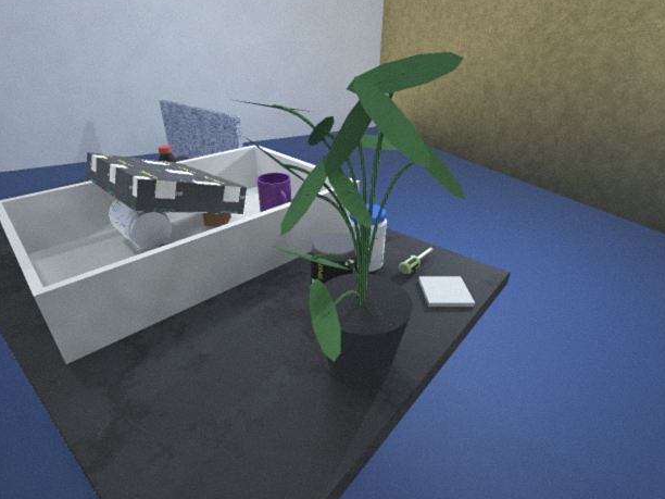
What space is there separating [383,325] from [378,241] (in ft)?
0.92

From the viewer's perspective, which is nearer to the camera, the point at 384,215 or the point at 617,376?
the point at 384,215

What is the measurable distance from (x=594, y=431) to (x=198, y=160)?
56.56 inches

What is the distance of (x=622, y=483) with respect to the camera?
1.08 meters

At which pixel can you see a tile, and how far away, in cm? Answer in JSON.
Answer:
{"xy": [446, 291], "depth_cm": 67.6}

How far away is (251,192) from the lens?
107.9cm

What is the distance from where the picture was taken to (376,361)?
471 millimetres

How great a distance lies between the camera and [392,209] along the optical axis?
8.711ft

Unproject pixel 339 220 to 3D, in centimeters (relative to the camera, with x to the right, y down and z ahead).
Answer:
(1.6, -6.4, 83.6)

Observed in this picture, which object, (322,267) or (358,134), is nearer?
(358,134)

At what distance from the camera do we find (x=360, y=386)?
50.3cm

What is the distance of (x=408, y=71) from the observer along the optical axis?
335mm

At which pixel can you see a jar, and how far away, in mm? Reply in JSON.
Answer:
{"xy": [140, 225], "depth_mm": 736}

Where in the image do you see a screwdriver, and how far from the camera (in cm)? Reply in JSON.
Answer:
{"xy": [412, 262], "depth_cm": 72.8}

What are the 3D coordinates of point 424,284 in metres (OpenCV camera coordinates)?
(0.167, 0.063, 0.695)

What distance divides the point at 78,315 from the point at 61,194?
15.61 inches

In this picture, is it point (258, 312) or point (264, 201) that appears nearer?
point (258, 312)

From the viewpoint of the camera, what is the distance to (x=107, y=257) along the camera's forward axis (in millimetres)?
776

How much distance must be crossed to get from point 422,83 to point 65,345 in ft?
1.84

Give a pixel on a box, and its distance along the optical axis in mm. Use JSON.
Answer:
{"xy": [164, 186], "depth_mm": 611}

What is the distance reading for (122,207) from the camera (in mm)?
770
